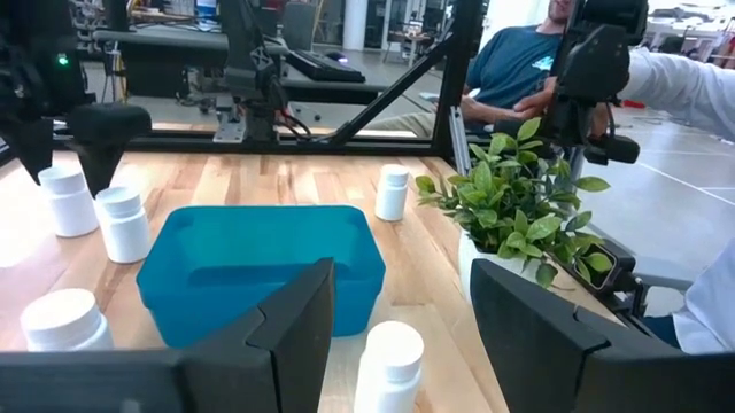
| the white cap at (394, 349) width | 3.4 centimeters |
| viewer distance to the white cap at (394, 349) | 22.8 centimeters |
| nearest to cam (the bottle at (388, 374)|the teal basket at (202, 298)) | The bottle |
